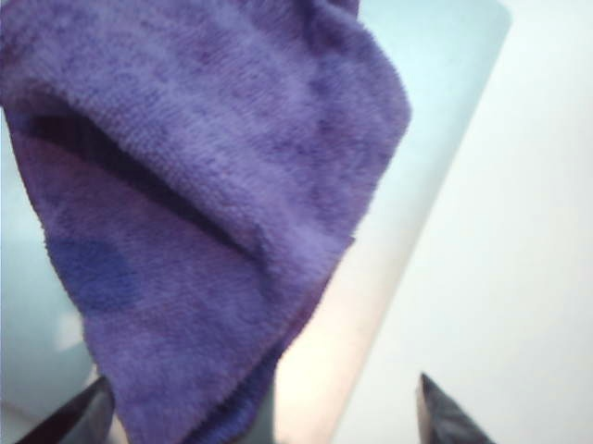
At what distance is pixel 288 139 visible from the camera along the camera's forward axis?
166mm

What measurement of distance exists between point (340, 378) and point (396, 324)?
0.051m

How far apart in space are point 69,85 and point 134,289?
0.227ft

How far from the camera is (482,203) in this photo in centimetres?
25.8

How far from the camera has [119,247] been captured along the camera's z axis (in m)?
0.154

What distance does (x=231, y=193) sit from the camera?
0.424 feet

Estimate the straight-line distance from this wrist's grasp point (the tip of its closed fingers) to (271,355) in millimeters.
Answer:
78

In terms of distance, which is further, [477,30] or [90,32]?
[477,30]

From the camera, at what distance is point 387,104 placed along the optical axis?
0.200 m

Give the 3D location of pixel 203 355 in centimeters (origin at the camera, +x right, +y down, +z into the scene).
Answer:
(-3.4, 4.4, 14.0)

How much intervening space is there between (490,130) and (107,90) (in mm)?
234

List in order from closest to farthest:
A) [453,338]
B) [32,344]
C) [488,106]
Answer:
[32,344] → [453,338] → [488,106]

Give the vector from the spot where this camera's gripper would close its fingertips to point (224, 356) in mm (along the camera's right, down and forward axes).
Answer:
(-17, 6, 44)

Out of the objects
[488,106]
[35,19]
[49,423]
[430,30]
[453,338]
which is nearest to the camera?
[49,423]

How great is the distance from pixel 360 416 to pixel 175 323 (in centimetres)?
11.2

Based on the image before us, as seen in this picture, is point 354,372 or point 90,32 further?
point 354,372

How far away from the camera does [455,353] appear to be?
22.9 cm

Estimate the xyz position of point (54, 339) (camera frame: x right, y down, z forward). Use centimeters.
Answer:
(-9.5, 4.4, 16.1)

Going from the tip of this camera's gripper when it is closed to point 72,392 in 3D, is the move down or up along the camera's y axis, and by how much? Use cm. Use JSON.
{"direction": "down", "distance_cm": 2.6}

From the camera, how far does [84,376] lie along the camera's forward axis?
0.161 m

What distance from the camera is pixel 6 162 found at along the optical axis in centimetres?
17.1

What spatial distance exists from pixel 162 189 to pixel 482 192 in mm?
193

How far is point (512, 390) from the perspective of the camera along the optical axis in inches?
9.18

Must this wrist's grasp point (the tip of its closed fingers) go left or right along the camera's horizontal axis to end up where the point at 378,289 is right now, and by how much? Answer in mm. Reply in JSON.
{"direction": "right", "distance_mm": 45}

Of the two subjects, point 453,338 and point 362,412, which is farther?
point 453,338

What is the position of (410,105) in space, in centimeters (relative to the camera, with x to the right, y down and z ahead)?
(5.9, -6.5, 23.5)
